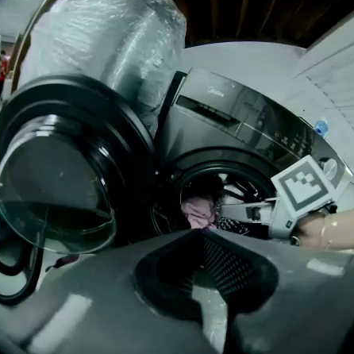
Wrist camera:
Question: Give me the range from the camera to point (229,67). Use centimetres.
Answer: 95.0

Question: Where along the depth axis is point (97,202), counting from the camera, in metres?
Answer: 0.204

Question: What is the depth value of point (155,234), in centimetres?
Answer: 48.6

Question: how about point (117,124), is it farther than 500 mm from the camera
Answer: No.

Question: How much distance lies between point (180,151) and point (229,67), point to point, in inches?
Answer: 55.9

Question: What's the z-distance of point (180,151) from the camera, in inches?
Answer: 13.1

